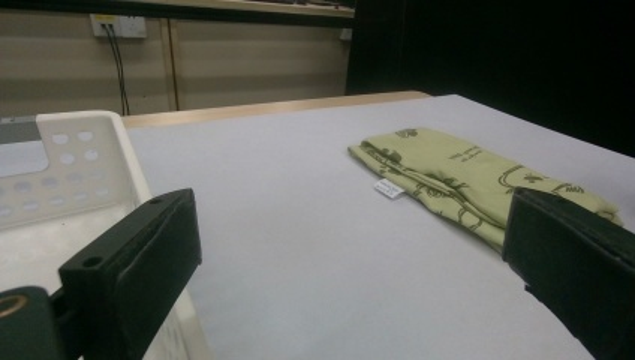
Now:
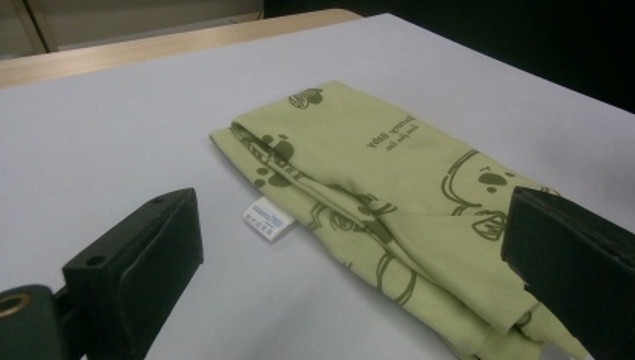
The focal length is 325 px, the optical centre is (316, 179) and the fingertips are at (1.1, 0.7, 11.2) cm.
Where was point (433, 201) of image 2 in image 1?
[493, 186]
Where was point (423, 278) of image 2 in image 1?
[486, 221]
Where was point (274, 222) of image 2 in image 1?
[394, 190]
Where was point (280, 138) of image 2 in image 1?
[393, 151]
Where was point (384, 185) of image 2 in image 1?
[461, 177]
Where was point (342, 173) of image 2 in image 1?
[434, 168]
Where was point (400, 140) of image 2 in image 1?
[470, 157]
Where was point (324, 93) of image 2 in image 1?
[418, 131]
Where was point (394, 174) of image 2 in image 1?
[467, 172]
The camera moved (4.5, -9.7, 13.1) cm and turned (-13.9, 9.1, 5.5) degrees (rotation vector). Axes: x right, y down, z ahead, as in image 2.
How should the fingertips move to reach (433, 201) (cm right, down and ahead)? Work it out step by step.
Same point in image 1: (493, 186)
Lens distortion: small
With the camera's turn undone = (493, 186) rotated by (13.9, -9.1, -5.5) degrees = (431, 94)
Shift in y = 94 − 201 = -107 px
Pixels from centre = 94 − 179 = -85 px
Depth = (focal length × move down − pixels from centre × move ahead) ÷ shift = (325 × (-9.7) − (-85) × 13.1) ÷ (-107) = (-3152.5 − (-1113.5)) ÷ (-107) = -2039 ÷ (-107) = 19.1 cm
Right of the camera = (x − centre x) × depth ÷ focal length = (433 − 316) × 19.1 ÷ 325 = 6.9 cm
Down from the camera = (y − centre y) × depth ÷ focal length = (201 − 179) × 19.1 ÷ 325 = 1.3 cm
Offset = (right, down, depth) − fingertips = (6.9, 1.3, 19.1) − (1.1, 0.7, 11.2) = (5.8, 0.6, 7.9) cm
Would the fingertips close on that exact spot? no
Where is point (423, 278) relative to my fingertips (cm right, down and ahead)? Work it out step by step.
Same point in image 1: (486, 221)
Lens distortion: small
With the camera's turn undone = (486, 221) rotated by (13.9, -9.1, -5.5) degrees = (425, 128)
Shift in y = 128 − 278 = -150 px
Pixels from centre = 128 − 179 = -51 px
Depth = (focal length × move down − pixels from centre × move ahead) ÷ shift = (325 × (-9.7) − (-51) × 13.1) ÷ (-150) = (-3152.5 − (-668.1)) ÷ (-150) = -2484.4 ÷ (-150) = 16.6 cm
Right of the camera = (x − centre x) × depth ÷ focal length = (423 − 316) × 16.6 ÷ 325 = 5.5 cm
Down from the camera = (y − centre y) × depth ÷ focal length = (278 − 179) × 16.6 ÷ 325 = 5.1 cm
Offset = (right, down, depth) − fingertips = (5.5, 5.1, 16.6) − (1.1, 0.7, 11.2) = (4.4, 4.4, 5.4) cm
Would the fingertips close on that exact spot? no
